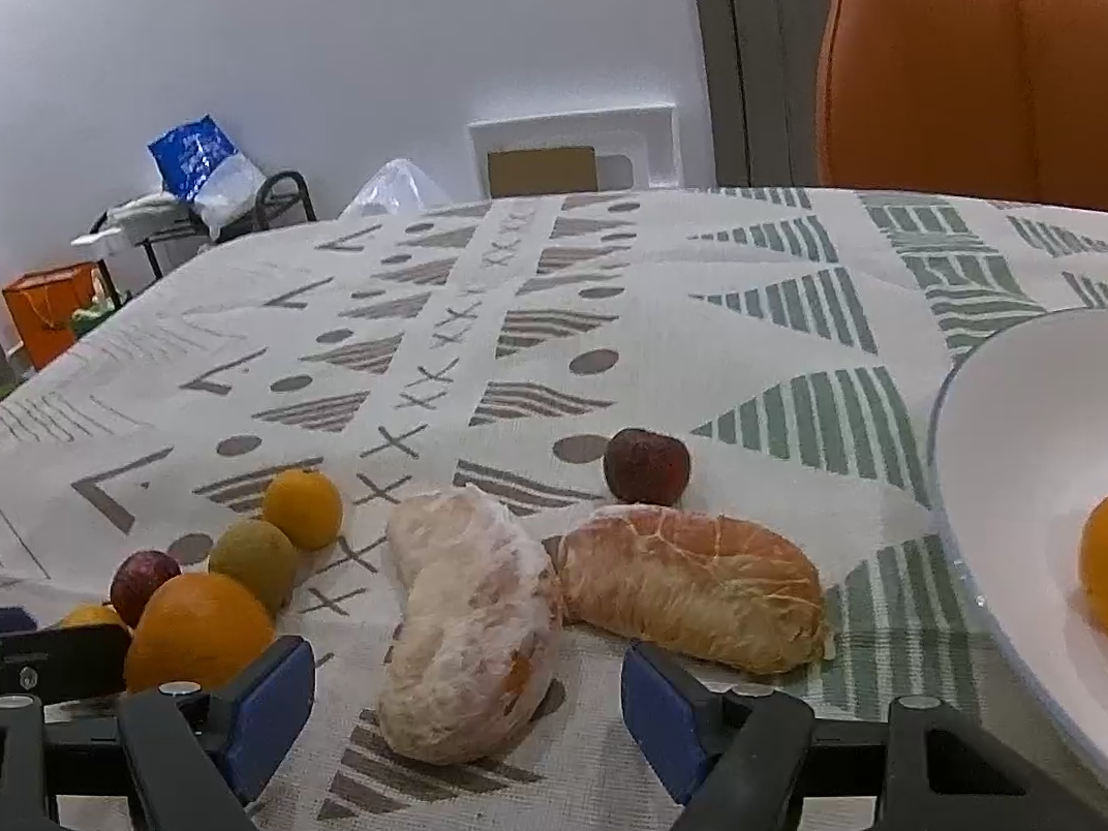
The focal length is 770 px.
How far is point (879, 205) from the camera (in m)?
0.373
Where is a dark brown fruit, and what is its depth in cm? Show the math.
Location: (645, 464)
Edge pixels: (604, 464), (691, 469)
Size in the image = sqrt((691 - 604)^2 + (469 - 464)^2) = 87 px
Physical size ≈ 2.5 cm
Distance from the camera = focal length * physical size / size in the image = 770 * 2.5 / 87 = 22.1 cm
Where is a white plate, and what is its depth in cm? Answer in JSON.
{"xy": [1081, 404], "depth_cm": 17.9}
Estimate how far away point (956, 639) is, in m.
0.155
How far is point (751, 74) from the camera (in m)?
1.361
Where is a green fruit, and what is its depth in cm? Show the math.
Location: (254, 553)
Edge pixels: (223, 534), (291, 584)
Size in the image = sqrt((291 - 223)^2 + (584 - 534)^2) = 84 px
Physical size ≈ 2.5 cm
Distance from the camera = focal length * physical size / size in the image = 770 * 2.5 / 84 = 22.9 cm
